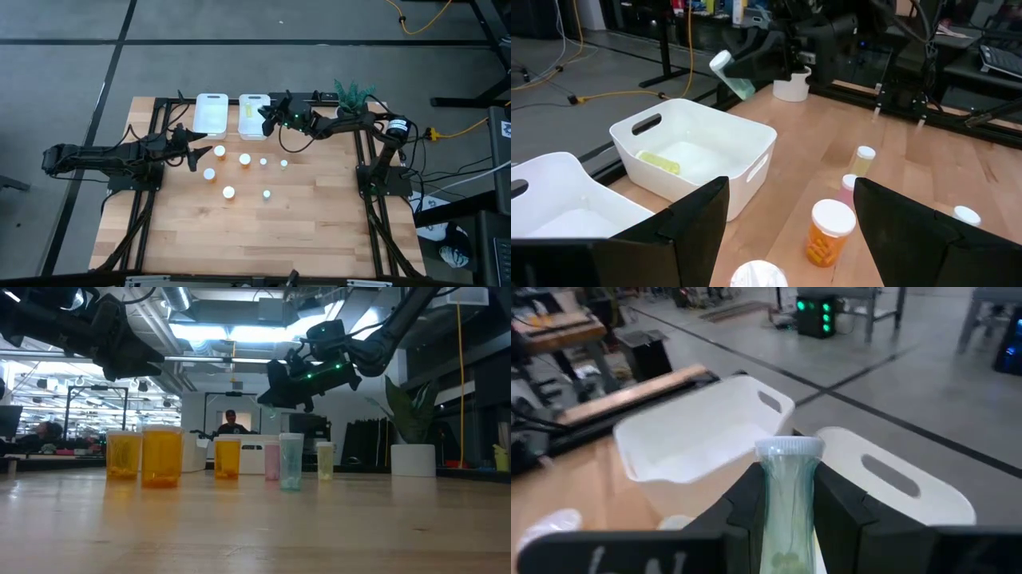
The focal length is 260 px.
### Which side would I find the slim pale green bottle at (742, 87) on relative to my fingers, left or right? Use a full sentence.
To bring the tool in line with the slim pale green bottle at (742, 87), nudge it left.

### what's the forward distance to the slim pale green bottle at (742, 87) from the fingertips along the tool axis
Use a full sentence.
Ignoring sideways offset, the slim pale green bottle at (742, 87) is ahead of the fingertips along the gripper's axis by 0.240 metres.

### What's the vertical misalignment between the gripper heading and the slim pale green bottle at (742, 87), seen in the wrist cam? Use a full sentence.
Looking through the wrist camera, the vertical separation between the gripper's forward line and the slim pale green bottle at (742, 87) is 0.014 metres up.

